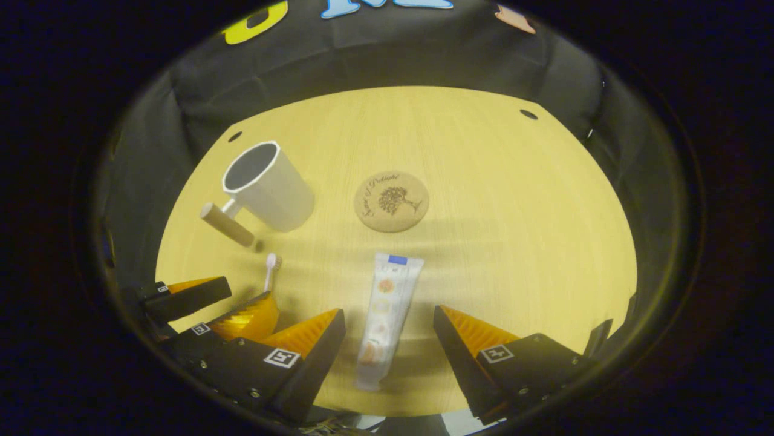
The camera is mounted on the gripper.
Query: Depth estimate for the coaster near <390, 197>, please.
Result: 9.7 inches
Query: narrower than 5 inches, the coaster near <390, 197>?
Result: yes
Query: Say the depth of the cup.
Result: 6.2 inches
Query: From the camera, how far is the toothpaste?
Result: 5.8 inches
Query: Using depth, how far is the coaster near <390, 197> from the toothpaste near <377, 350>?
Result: 7.9 inches
